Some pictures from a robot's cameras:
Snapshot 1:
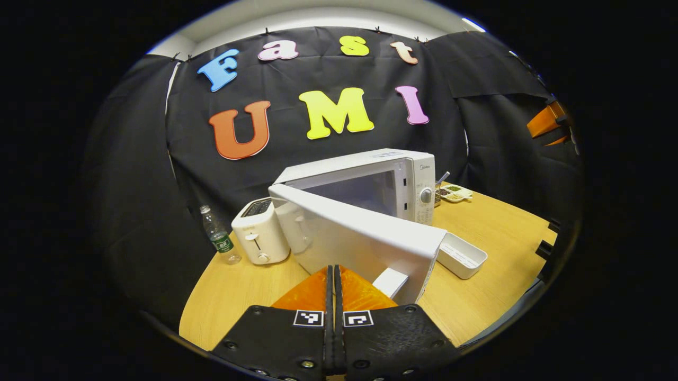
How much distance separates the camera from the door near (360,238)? About 0.140 meters
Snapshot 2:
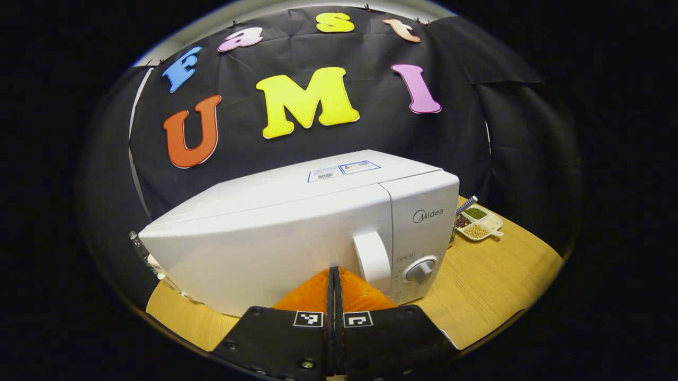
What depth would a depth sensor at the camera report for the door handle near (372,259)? About 0.109 meters
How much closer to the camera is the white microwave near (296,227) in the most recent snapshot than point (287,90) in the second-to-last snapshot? 0.539 meters
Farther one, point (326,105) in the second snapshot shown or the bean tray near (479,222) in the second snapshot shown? Point (326,105) in the second snapshot shown
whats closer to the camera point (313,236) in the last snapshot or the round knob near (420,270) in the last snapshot Point (313,236) in the last snapshot
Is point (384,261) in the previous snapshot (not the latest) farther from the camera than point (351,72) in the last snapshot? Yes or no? No
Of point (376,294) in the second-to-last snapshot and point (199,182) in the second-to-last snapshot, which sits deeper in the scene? Point (199,182) in the second-to-last snapshot
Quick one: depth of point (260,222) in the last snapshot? About 0.111 meters
